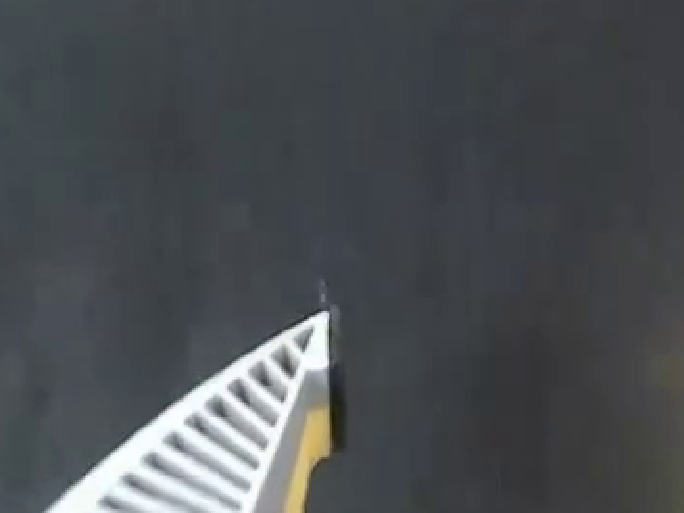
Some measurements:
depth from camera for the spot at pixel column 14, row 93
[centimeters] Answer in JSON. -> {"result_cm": 23.6}
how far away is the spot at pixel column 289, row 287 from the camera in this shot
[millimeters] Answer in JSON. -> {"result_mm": 200}
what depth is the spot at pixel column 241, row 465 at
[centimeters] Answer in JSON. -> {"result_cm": 9.7}
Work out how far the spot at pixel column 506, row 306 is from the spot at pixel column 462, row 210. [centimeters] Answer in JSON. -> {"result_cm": 2.6}
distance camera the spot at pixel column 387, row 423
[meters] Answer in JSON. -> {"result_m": 0.182}
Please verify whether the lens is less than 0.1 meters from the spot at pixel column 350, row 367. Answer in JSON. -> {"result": false}
